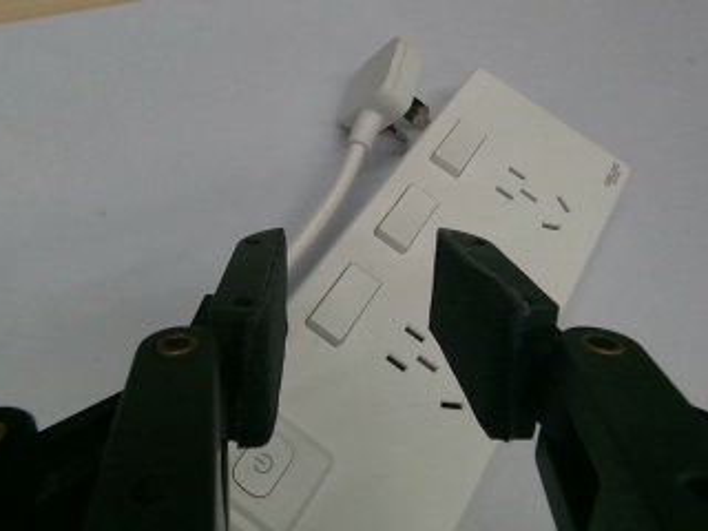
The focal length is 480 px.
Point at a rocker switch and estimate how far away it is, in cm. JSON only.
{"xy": [341, 304], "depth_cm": 16.9}
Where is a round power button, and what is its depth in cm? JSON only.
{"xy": [266, 465], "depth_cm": 14.3}
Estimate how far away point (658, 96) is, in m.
0.276
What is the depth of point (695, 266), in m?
0.233
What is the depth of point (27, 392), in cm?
16.4
